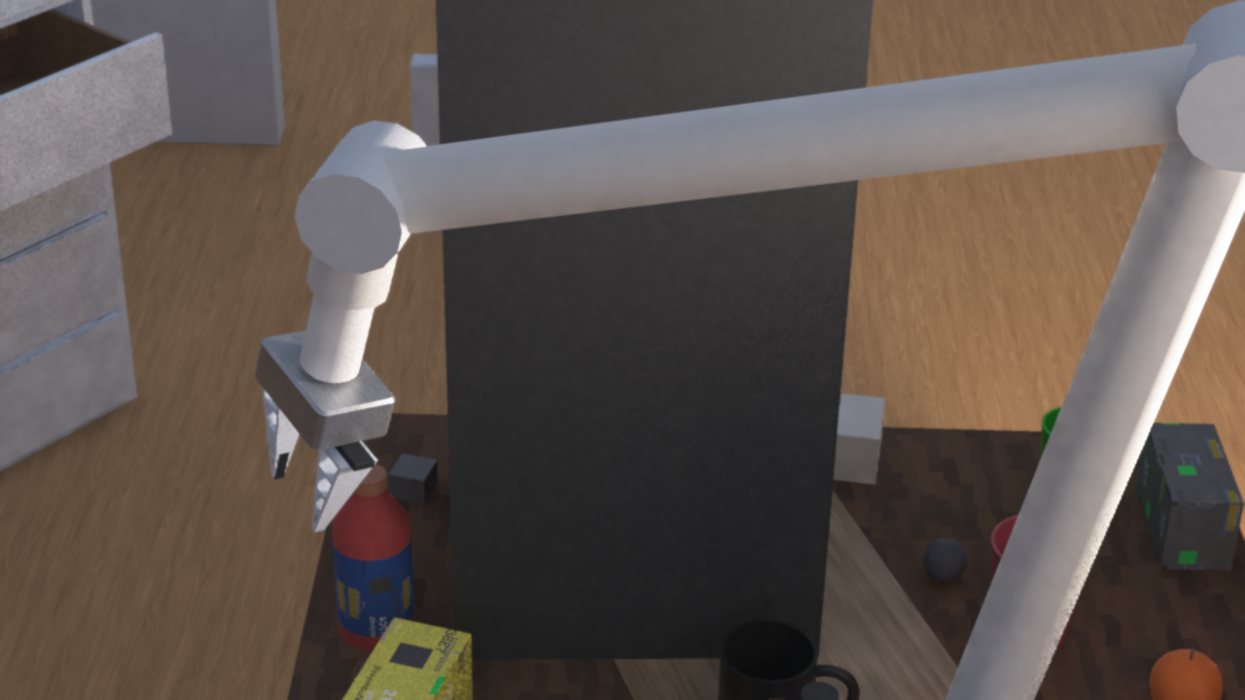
From the camera's viewpoint, is point (997, 466) closer in than the bottle at (372, 562)? (yes/no)

no

Depth of the block at (413, 478) from the viewer, in m? No need to be exact.

approximately 2.1 meters

how far away is point (16, 13) from the camera in this shot
(in m) No need to be exact.

approximately 2.9 meters

Which sits in front relative to the camera, point (581, 407) or point (428, 485)?

point (581, 407)

the depth at point (849, 444), in m? No need to be exact.

approximately 2.2 meters

Range to point (755, 409), in m? No need to be exact.

approximately 1.8 meters

